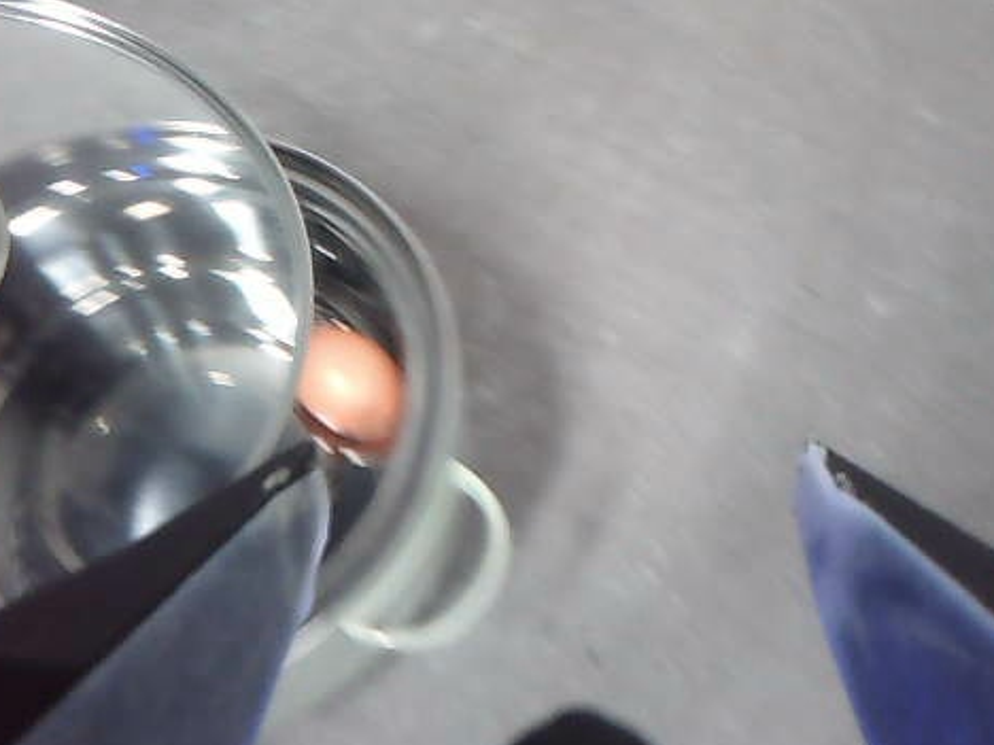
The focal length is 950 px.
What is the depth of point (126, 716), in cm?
8.0
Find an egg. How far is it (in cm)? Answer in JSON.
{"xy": [351, 378], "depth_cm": 41.5}
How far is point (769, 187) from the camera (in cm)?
58.1
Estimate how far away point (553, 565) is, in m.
0.468
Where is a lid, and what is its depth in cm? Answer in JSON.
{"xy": [92, 268], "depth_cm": 42.9}
